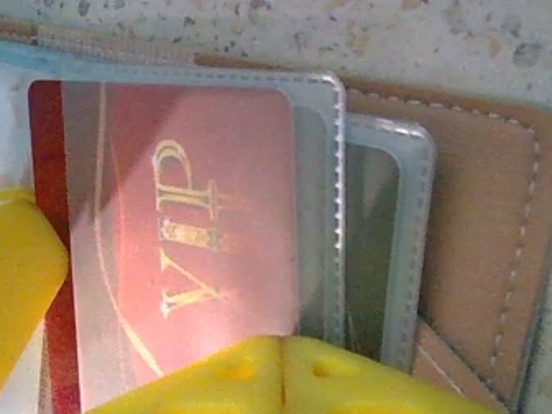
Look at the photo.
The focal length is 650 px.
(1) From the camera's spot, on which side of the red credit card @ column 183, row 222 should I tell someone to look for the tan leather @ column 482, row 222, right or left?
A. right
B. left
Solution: A.
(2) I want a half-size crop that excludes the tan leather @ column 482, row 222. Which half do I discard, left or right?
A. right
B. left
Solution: A.
